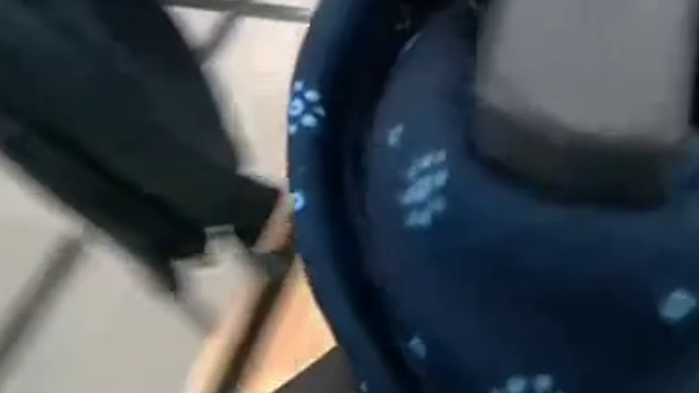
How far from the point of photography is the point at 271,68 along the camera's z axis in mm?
1980

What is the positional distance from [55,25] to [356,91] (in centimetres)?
36.8

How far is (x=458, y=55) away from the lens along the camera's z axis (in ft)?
0.217

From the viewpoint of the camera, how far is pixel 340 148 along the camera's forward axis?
0.229ft

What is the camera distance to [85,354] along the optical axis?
4.869 ft

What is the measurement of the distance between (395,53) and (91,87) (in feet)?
1.253

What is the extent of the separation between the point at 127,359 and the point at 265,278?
1035 millimetres

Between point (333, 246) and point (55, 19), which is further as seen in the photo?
point (55, 19)

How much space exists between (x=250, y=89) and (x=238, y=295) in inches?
58.24

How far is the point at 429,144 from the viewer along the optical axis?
2.46 inches

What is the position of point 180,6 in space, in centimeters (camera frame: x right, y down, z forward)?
(-58.0, -66.8, 224.2)

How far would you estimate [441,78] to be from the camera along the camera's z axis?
6.6 centimetres

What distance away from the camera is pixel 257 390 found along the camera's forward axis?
1.660ft

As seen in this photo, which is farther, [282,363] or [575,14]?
[282,363]

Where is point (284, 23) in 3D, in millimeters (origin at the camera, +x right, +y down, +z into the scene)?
(-210, -581, 2093)

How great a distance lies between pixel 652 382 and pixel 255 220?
0.520 m

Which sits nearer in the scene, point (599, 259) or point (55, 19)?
point (599, 259)

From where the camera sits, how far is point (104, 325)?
151.6 cm

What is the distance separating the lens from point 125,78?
0.429 meters

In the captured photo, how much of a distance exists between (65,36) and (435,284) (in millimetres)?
388

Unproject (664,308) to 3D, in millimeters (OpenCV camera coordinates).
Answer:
(27, 10, 50)
